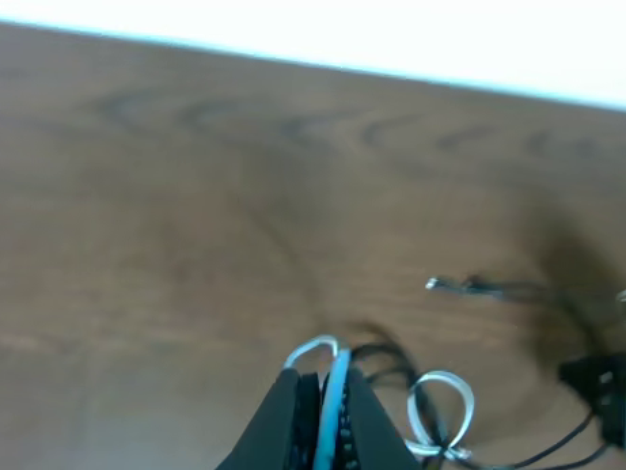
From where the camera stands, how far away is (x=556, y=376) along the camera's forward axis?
473mm

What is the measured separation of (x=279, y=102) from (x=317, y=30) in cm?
10.3

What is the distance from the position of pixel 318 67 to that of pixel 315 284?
11.28 inches

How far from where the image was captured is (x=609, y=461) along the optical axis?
0.451m

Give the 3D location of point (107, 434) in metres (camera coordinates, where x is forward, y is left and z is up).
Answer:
(0.363, 0.169, -0.164)

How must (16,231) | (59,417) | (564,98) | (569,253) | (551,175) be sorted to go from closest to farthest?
(59,417) < (16,231) < (569,253) < (551,175) < (564,98)

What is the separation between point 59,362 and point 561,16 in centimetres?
67.3

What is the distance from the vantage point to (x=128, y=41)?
0.511 metres

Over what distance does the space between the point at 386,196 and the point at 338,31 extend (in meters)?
0.215

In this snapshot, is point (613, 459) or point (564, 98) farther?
point (564, 98)

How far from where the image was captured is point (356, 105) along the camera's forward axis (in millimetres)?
551

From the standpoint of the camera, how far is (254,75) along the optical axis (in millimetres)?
533

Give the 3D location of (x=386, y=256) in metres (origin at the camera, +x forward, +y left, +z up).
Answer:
(0.481, -0.080, -0.023)

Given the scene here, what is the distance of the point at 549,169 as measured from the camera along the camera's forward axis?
23.09 inches

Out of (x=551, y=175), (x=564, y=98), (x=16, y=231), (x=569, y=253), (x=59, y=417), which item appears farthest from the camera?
(x=564, y=98)

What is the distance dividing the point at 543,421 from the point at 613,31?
1.645 feet

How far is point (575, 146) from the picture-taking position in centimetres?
61.4

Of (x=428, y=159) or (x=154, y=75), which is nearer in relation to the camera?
(x=154, y=75)

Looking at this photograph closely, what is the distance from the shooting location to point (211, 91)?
20.10 inches

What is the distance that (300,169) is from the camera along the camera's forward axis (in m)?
0.498

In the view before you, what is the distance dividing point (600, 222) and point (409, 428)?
1.263 ft

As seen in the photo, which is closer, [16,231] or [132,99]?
[16,231]

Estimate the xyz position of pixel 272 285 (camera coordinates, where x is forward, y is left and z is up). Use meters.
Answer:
(0.441, 0.040, -0.051)
